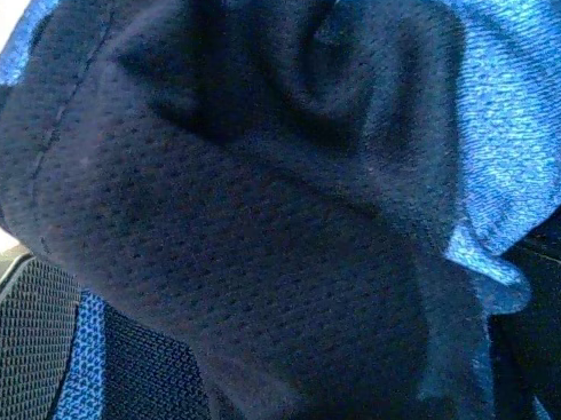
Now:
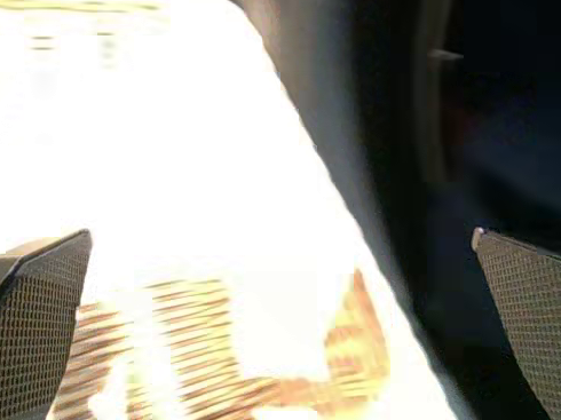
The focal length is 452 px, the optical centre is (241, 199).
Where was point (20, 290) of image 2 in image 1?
on the gripper
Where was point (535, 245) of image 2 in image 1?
on the gripper
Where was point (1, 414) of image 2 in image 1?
on the gripper
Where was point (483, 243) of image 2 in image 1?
on the gripper
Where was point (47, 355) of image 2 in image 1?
on the gripper
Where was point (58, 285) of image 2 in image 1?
on the gripper
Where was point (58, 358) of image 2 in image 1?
on the gripper
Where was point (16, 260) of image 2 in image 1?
on the gripper
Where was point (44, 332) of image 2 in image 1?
on the gripper
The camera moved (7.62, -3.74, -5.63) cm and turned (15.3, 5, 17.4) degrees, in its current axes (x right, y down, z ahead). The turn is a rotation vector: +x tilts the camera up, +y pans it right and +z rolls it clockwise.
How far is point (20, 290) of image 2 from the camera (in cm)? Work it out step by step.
Same point in image 1: it moves with the camera, so can't triangulate
Depth by eye ≈ 7.6 cm
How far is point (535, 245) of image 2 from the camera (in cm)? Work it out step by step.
Same point in image 1: it moves with the camera, so can't triangulate
Depth by eye ≈ 8.6 cm
